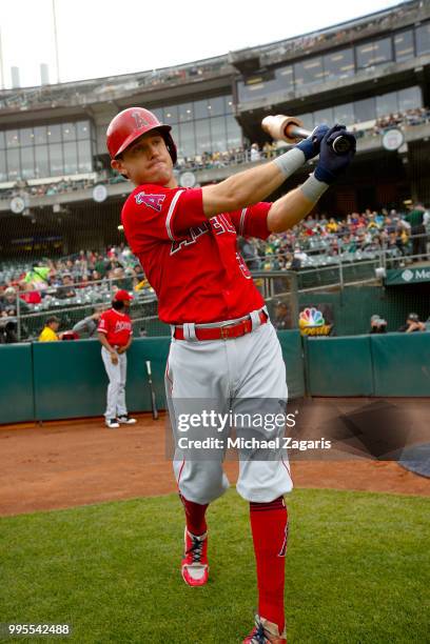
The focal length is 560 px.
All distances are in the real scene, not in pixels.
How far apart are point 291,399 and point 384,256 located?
6.12m

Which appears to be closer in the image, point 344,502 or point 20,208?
point 344,502

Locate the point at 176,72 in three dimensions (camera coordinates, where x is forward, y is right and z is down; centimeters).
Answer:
(2927, -202, -1316)

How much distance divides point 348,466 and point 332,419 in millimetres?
2772

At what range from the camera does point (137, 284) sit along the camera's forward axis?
41.7ft

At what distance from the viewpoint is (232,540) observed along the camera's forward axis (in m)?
3.29

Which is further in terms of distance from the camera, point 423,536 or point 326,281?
point 326,281

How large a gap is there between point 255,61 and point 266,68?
0.65 meters

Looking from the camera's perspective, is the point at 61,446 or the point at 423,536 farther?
the point at 61,446

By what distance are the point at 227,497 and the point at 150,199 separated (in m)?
2.67

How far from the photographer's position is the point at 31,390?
896 cm

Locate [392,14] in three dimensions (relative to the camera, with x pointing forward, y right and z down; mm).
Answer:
(24047, 7671, -13317)

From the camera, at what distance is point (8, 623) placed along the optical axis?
238 cm

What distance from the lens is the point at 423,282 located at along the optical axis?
1365 cm

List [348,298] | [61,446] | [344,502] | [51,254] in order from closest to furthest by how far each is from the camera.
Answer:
[344,502], [61,446], [348,298], [51,254]

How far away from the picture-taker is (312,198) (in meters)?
2.08

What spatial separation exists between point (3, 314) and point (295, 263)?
22.1 feet

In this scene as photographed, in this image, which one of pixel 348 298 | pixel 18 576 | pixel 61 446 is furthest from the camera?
pixel 348 298

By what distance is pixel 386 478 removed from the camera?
15.3ft

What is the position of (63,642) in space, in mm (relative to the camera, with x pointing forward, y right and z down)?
(2223, -604, 1281)

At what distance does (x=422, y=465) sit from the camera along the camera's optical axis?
4875 millimetres

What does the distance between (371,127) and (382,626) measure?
24630 mm

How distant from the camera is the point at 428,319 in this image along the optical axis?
11.9 m
